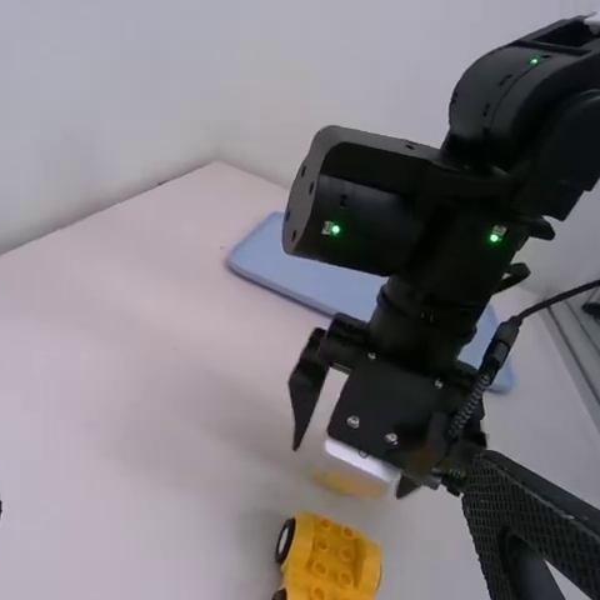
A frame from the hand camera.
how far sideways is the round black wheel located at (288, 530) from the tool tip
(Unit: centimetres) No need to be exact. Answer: 4 to the right
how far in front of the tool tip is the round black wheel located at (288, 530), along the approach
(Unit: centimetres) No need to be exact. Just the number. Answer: 15
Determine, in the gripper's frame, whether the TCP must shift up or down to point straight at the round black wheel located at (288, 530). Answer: down
